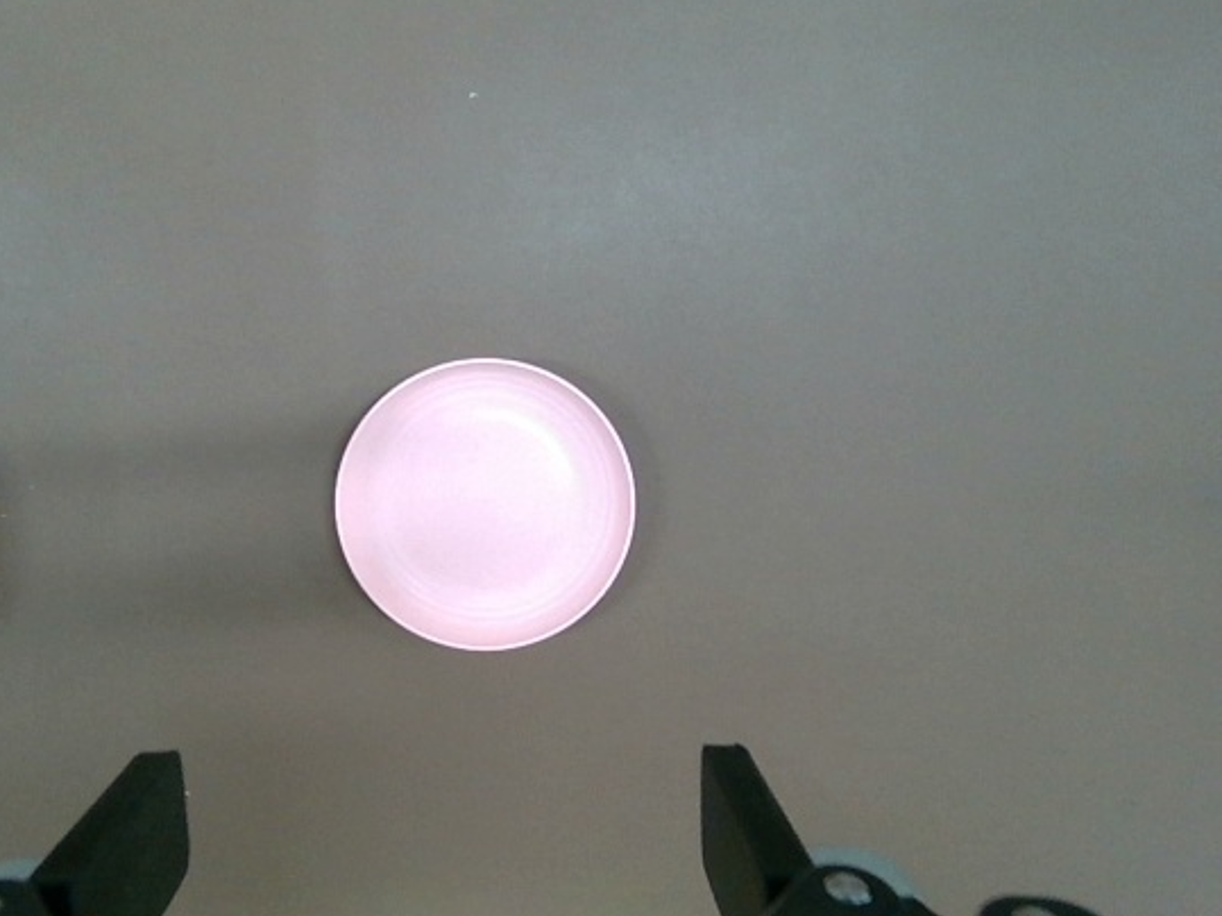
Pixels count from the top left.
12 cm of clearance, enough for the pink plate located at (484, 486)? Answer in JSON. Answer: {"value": false}
